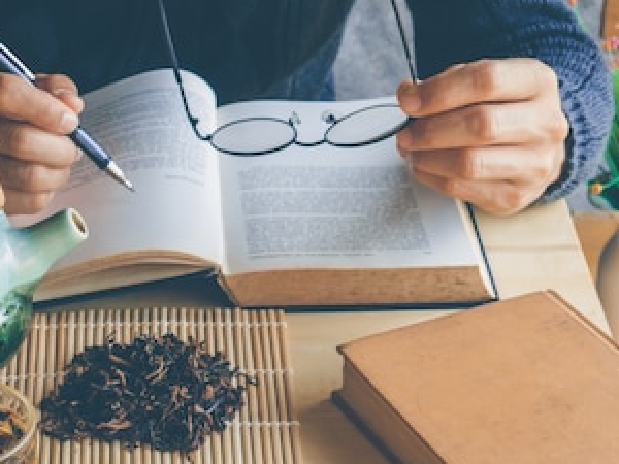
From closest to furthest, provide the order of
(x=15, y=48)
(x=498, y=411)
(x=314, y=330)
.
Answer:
1. (x=498, y=411)
2. (x=314, y=330)
3. (x=15, y=48)

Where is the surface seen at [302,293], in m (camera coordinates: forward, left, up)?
(1.08, 0.01, -0.05)

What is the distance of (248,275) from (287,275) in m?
0.03

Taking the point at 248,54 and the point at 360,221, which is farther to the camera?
the point at 248,54

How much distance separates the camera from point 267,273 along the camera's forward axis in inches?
41.7

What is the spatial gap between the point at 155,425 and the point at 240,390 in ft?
0.24

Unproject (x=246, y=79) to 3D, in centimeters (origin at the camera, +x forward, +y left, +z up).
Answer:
(163, 8, 19)

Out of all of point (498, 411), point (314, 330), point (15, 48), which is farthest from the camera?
point (15, 48)

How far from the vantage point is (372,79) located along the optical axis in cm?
206

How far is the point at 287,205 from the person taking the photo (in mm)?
1132

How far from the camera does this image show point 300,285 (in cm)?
107

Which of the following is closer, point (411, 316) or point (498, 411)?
point (498, 411)

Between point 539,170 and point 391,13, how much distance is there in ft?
2.87

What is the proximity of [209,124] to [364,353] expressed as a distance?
37cm

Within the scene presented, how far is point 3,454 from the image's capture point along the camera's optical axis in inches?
30.1

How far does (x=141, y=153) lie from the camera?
1147mm

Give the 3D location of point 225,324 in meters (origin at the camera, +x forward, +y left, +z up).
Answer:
(1.05, 0.07, -0.07)

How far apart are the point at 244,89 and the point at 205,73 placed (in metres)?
0.06

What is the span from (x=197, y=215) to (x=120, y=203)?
64 millimetres

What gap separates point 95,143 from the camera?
1.13 m

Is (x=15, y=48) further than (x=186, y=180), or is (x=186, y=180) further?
(x=15, y=48)

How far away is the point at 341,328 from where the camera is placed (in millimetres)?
1056

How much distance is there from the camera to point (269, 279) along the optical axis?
41.9 inches
